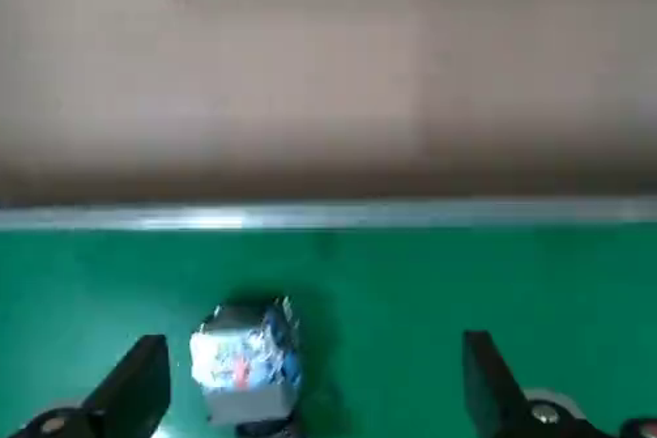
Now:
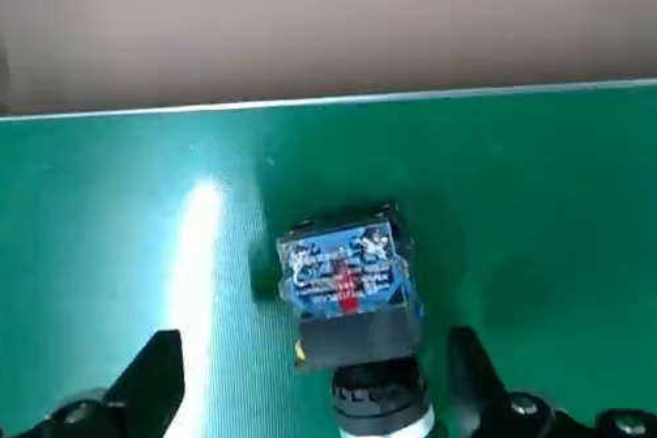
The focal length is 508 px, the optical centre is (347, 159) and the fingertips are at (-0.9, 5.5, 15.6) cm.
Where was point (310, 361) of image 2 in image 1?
[216, 419]
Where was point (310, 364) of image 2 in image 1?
[216, 421]
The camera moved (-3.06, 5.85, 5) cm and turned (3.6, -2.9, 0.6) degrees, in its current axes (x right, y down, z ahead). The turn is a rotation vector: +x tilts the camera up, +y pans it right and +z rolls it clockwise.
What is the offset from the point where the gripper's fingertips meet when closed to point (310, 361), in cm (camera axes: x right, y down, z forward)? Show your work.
In image 1: (216, 419)
Lens distortion: small
Corrected for the turn = (216, 419) rotated by (-3.6, 2.9, -0.6) degrees = (242, 459)
Disparity in y = 459 − 361 = 98 px
Pixels from centre = 459 − 159 = 300 px
Depth = (focal length × move down − pixels from centre × move ahead) / disparity = (508 × 5.85 − 300 × 5) / 98 = (2971.8 − 1500) / 98 = 1471.8 / 98 = 15.0 cm
Right of the camera = (x − centre x) × depth / focal length = (310 − 347) × 15.0 / 508 = -1.1 cm
Down from the camera = (y − centre y) × depth / focal length = (361 − 159) × 15.0 / 508 = 6.0 cm
From the fingertips = (right, down, depth) − fingertips = (-1.1, 6.0, 15.0) − (-0.9, 5.5, 15.6) = (-0.2, 0.5, -0.6) cm
Between the fingers? yes
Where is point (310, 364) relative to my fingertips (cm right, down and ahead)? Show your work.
In image 1: (216, 421)
Lens distortion: small
Corrected for the turn = (216, 421) rotated by (-3.6, 2.9, -0.6) degrees = (242, 461)
Disparity in y = 461 − 364 = 97 px
Pixels from centre = 461 − 159 = 302 px
Depth = (focal length × move down − pixels from centre × move ahead) / disparity = (508 × 5.85 − 302 × 5) / 97 = (2971.8 − 1510) / 97 = 1461.8 / 97 = 15.1 cm
Right of the camera = (x − centre x) × depth / focal length = (310 − 347) × 15.1 / 508 = -1.1 cm
Down from the camera = (y − centre y) × depth / focal length = (364 − 159) × 15.1 / 508 = 6.1 cm
From the fingertips = (right, down, depth) − fingertips = (-1.1, 6.1, 15.1) − (-0.9, 5.5, 15.6) = (-0.2, 0.6, -0.5) cm
Between the fingers? yes
